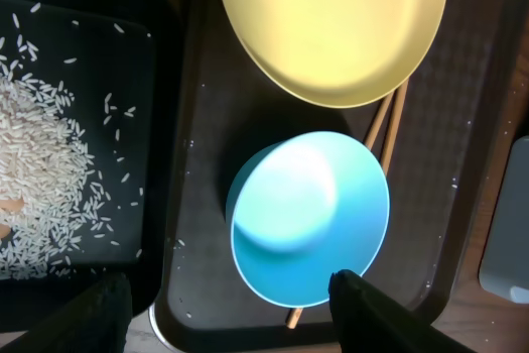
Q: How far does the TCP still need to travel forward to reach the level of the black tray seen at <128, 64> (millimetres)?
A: 142 mm
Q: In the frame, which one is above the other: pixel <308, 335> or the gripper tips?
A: the gripper tips
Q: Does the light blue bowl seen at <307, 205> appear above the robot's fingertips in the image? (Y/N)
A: Y
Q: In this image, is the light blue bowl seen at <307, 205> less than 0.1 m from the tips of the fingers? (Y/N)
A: N
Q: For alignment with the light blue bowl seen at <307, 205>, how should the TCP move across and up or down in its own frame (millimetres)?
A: right by 64 mm, down by 67 mm
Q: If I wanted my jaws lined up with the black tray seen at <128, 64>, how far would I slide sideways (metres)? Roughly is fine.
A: left by 0.06 m
